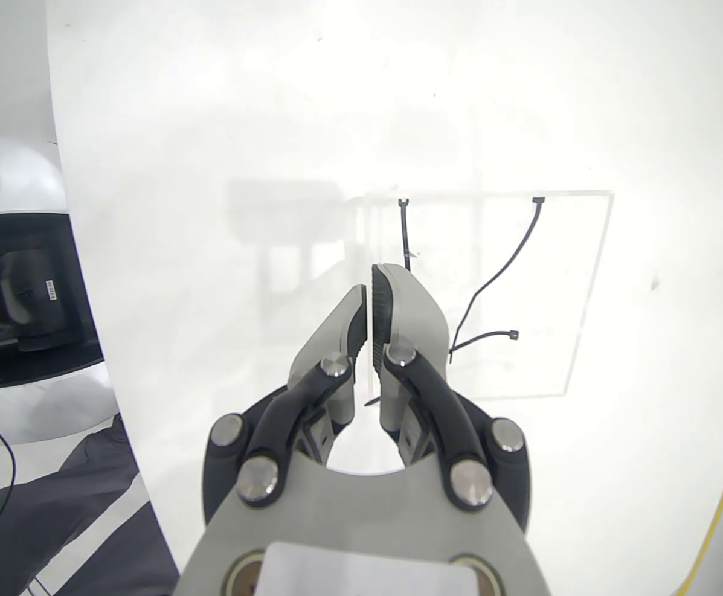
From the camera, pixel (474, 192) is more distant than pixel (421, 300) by 0.10 m.
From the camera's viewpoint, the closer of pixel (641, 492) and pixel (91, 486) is pixel (641, 492).
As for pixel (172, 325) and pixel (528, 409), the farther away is pixel (528, 409).
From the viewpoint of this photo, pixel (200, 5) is 0.15 m away.
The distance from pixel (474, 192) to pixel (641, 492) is 0.34 m.
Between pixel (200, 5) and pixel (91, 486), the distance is 0.91 m.
